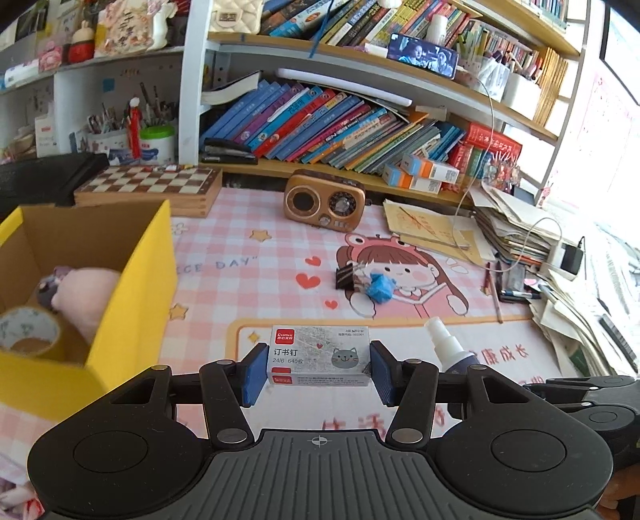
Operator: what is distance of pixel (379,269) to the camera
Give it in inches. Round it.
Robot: 18 inches
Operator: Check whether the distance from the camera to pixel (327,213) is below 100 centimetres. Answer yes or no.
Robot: yes
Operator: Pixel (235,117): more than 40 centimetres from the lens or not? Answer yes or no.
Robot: yes
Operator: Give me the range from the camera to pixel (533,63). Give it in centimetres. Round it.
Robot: 47 centimetres
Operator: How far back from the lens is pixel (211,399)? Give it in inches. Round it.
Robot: 3 inches
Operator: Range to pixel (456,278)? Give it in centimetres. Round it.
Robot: 49 centimetres
